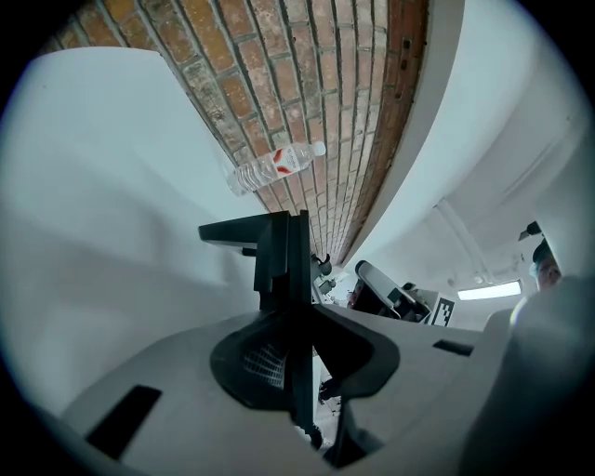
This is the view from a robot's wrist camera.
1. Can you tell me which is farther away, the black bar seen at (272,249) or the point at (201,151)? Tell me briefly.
The more distant is the point at (201,151).
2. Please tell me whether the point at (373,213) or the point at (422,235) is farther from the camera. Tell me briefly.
My answer is the point at (422,235).
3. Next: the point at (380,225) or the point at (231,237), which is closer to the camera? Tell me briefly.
The point at (231,237), it seems.
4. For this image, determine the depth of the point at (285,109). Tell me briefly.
About 29.3 cm.
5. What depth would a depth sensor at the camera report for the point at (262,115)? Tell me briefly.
Depth: 28.9 cm.
